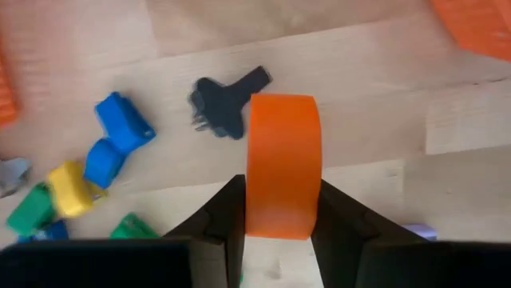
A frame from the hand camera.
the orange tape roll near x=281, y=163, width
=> 23 millimetres
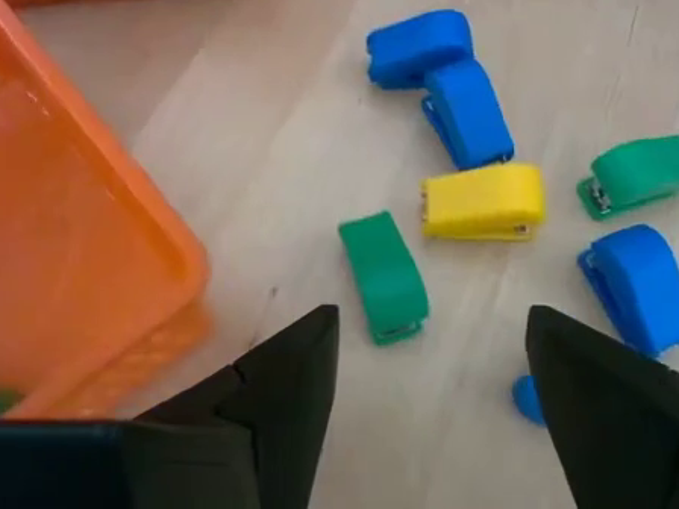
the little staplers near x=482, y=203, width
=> 25 millimetres
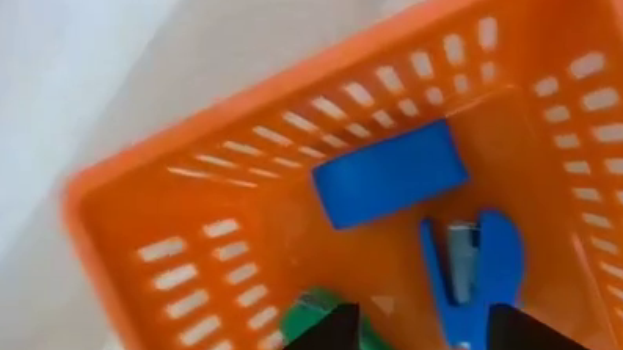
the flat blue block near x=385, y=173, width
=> 18 millimetres
